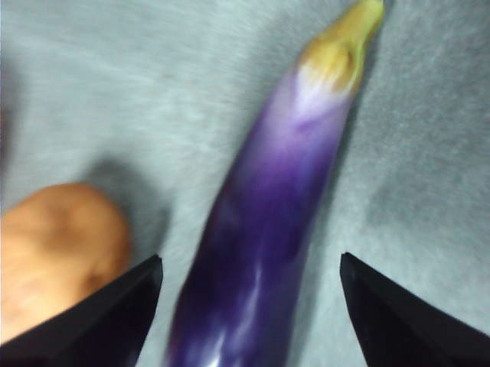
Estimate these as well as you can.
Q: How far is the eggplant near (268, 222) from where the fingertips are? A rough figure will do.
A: 2 centimeters
